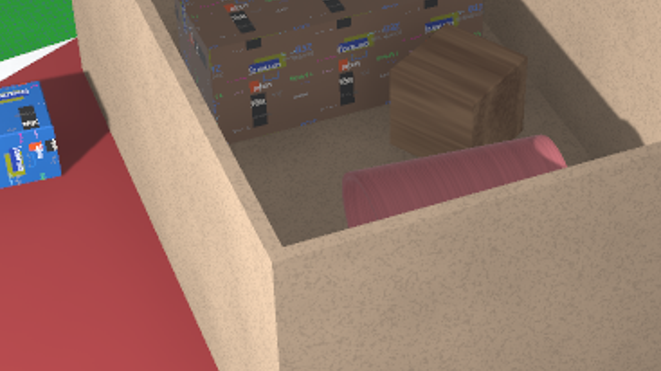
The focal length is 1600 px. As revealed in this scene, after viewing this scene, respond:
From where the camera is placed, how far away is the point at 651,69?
83.7 cm

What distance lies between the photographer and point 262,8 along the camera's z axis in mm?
940

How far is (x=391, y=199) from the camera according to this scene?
78.3cm

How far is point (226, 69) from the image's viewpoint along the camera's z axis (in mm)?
920

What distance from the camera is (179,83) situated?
72.8cm

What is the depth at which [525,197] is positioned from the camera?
669mm
